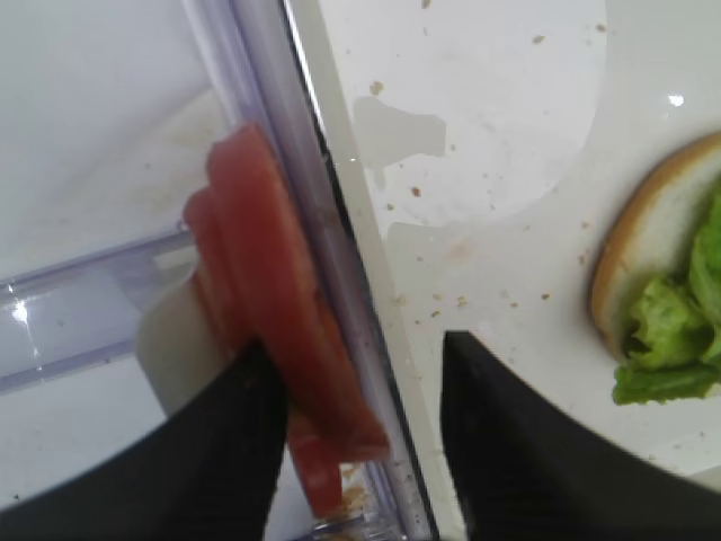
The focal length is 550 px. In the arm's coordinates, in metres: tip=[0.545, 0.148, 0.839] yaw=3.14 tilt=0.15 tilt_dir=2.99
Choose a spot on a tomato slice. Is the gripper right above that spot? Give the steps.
Tomato slice: pixel (266, 250)
Going straight down, the gripper lands at: (335, 263)
Offset right in the image ≈ -0.020 m
Offset up in the image ≈ 0.031 m
Image right, in the arm's axes = (cos(yaw), sin(yaw)) = (cos(3.14), sin(3.14)) = (-1.000, 0.002)
Image up, in the arm's axes = (-sin(yaw), cos(yaw)) = (-0.002, -1.000)
Move = offset right · image right + offset up · image up = -0.020 · (-1.000, 0.002) + 0.031 · (-0.002, -1.000) = (0.020, -0.031) m
Target = tip + move = (0.545, 0.148) + (0.020, -0.031) = (0.565, 0.117) m
Length of the move = √(0.020² + (-0.031)²) = 0.037 m
Lined up (within 0.02 m)? 0.037 ≥ 0.02, so no
